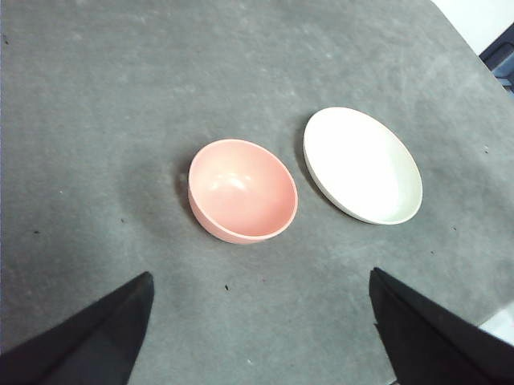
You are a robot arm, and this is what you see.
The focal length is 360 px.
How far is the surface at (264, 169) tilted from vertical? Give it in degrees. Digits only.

25

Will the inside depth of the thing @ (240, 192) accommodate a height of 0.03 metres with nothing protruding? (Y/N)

Y.

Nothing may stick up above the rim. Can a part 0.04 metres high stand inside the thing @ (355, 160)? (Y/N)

N.

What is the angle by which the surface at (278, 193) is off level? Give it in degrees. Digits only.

58

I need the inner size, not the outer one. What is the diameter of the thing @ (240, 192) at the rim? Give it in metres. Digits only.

0.12

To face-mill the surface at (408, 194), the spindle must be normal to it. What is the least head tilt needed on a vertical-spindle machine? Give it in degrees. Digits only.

28

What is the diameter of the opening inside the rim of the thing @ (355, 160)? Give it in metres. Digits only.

0.19

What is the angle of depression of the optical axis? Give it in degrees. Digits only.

51

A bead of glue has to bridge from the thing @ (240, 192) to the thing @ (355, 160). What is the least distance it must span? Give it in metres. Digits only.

0.06

